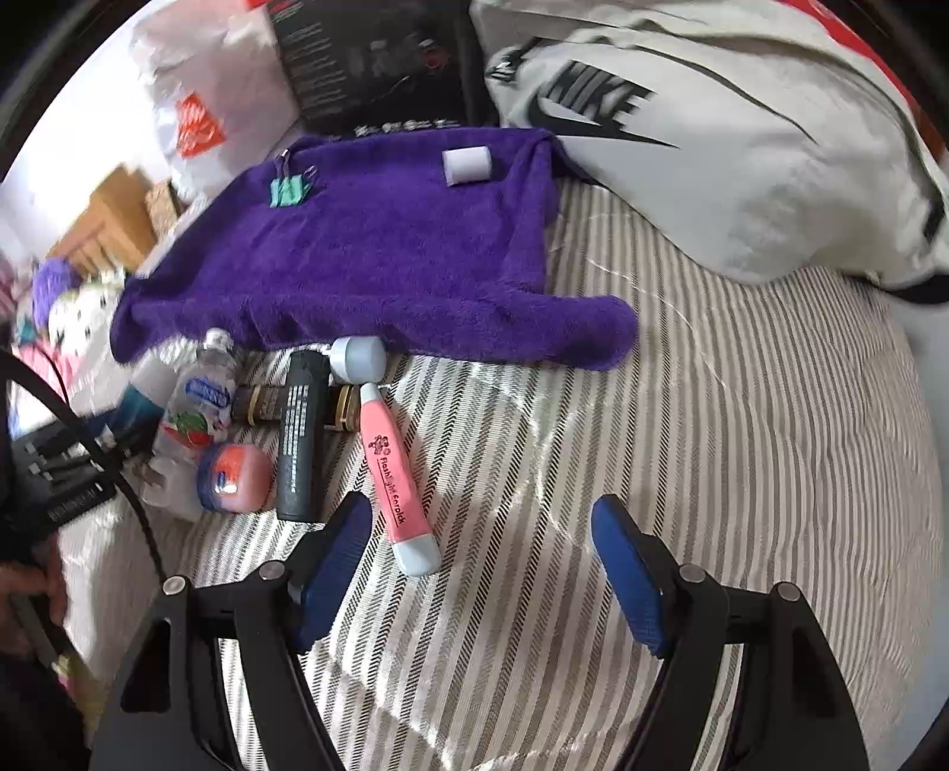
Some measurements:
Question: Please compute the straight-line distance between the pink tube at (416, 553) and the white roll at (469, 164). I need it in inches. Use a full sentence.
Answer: The segment joining the pink tube at (416, 553) and the white roll at (469, 164) has a length of 10.1 inches.

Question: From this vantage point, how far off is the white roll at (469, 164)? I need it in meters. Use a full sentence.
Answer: Along the camera's viewing axis, the white roll at (469, 164) is 0.230 meters out.

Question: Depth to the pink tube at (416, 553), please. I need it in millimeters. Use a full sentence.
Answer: The pink tube at (416, 553) sits 127 millimeters from the camera.

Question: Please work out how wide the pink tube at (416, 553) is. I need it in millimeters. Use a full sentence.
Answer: The real width of the pink tube at (416, 553) is roughly 16 millimeters.

